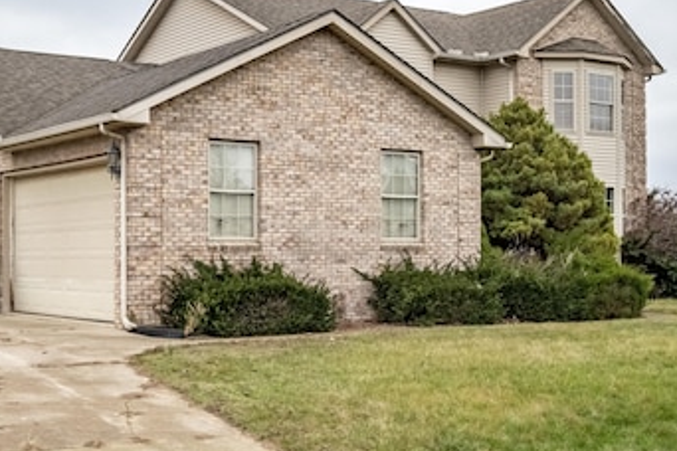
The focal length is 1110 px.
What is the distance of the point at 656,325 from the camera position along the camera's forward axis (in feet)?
57.1

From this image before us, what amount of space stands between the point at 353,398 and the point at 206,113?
7825 millimetres

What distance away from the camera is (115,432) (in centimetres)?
866

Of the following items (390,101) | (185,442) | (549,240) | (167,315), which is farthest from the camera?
(549,240)

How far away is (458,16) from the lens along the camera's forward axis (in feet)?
107

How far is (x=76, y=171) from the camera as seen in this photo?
59.3ft

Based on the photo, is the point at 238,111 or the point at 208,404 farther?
the point at 238,111

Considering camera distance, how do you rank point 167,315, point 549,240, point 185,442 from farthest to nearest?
point 549,240
point 167,315
point 185,442

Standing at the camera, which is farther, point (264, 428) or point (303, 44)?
point (303, 44)

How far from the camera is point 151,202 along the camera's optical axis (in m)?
16.1

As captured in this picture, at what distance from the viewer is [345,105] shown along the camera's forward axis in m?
18.3

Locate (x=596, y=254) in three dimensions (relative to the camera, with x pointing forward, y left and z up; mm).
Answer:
(22175, -5088, -565)

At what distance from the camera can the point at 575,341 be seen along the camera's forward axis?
48.2 feet

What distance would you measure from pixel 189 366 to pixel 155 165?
5011mm

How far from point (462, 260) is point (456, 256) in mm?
134

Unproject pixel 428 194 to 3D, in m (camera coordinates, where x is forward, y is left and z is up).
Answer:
(19.23, -1.55, 0.53)

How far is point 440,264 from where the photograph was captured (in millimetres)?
19396

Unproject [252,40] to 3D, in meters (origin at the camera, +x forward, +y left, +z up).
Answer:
(17.73, 1.38, 2.97)

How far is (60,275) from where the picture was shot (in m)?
18.7

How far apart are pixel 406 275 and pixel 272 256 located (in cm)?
221

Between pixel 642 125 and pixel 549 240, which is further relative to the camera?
pixel 642 125

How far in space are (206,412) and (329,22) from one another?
964 centimetres

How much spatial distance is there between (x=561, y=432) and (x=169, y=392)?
383 centimetres
